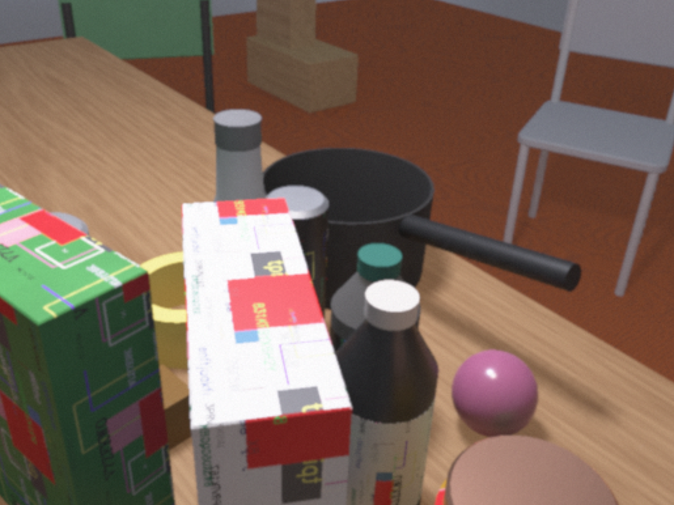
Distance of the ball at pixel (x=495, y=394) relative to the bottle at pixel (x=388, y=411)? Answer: 12.8 cm.
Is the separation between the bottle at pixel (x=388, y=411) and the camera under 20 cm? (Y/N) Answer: N.
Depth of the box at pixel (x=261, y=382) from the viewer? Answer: 26.1 cm.
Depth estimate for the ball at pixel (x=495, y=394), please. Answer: 49.5 cm.
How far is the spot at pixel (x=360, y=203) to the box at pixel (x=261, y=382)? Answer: 53.3 cm.
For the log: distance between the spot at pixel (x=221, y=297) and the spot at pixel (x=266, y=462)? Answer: 7.9 cm.
